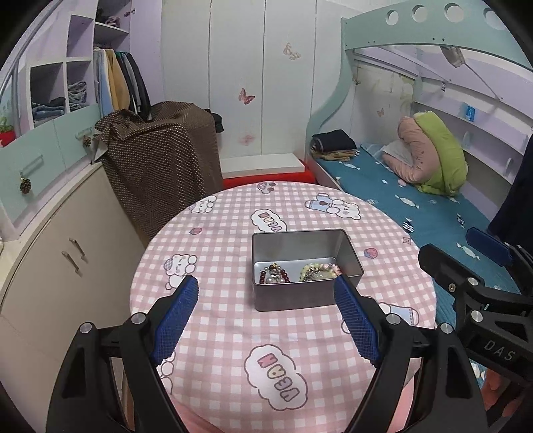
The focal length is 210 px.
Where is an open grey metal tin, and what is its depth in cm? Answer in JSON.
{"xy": [301, 296], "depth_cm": 25.7}
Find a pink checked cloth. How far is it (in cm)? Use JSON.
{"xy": [213, 253], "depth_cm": 36.7}
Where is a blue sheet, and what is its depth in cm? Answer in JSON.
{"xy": [416, 200], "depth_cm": 106.5}
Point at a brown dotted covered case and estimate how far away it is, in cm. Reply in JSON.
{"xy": [160, 160], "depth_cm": 79.5}
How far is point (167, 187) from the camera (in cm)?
88.2
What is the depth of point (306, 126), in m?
1.572
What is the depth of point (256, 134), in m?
1.556
